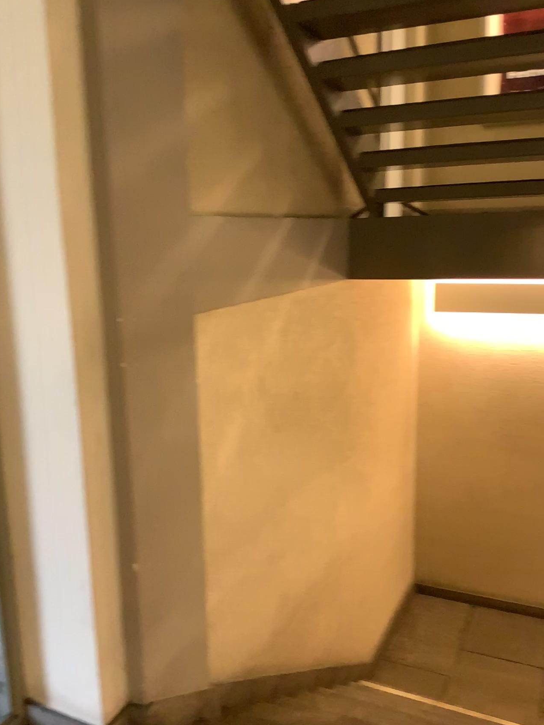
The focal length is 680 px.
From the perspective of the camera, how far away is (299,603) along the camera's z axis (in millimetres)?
3931

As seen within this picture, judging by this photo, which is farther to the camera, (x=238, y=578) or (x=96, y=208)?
(x=238, y=578)

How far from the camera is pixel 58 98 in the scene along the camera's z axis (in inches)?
78.1

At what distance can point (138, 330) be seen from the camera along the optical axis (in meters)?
2.33

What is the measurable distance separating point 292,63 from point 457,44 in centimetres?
75

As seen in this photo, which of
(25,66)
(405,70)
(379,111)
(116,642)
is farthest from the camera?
(379,111)

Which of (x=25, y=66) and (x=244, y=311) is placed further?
(x=244, y=311)

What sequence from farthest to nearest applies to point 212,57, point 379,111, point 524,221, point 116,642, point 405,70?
1. point 524,221
2. point 379,111
3. point 405,70
4. point 212,57
5. point 116,642

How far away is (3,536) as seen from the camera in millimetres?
2424

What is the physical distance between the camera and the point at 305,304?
3798 mm

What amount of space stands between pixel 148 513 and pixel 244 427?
2.89 ft

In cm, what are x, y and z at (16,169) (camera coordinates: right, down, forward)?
(-77, -58, 207)

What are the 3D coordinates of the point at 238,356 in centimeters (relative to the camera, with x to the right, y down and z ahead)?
(-16, -3, 317)

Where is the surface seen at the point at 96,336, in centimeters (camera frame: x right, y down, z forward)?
(-56, -8, 220)

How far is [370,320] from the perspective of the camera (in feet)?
15.2

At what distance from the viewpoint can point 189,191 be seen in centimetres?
267

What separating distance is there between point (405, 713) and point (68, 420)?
8.72 feet

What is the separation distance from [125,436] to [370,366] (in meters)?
2.61

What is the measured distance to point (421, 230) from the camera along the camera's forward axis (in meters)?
3.91

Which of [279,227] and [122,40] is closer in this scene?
[122,40]

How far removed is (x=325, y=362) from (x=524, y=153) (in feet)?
5.05

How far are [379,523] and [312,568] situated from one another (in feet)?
3.47

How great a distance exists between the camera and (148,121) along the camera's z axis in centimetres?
232
